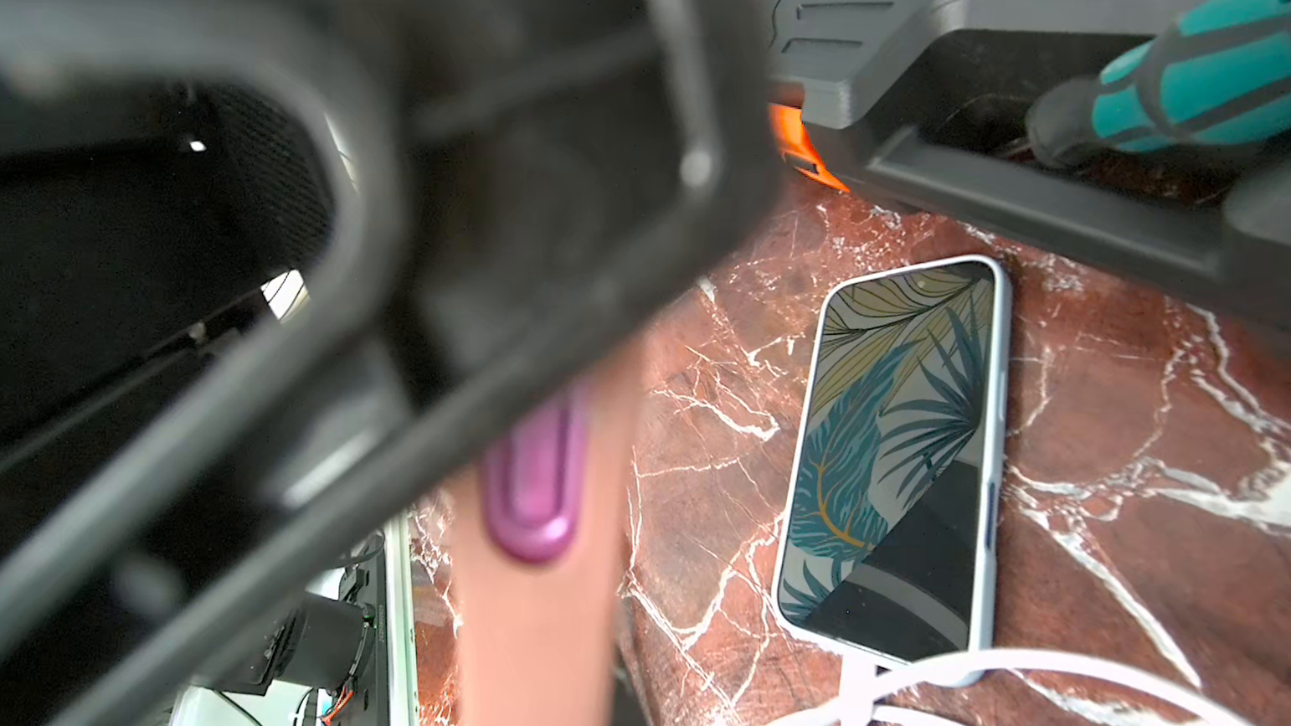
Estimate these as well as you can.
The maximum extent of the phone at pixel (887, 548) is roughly 6.0 inches.
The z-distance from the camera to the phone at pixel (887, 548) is 8.3 inches.
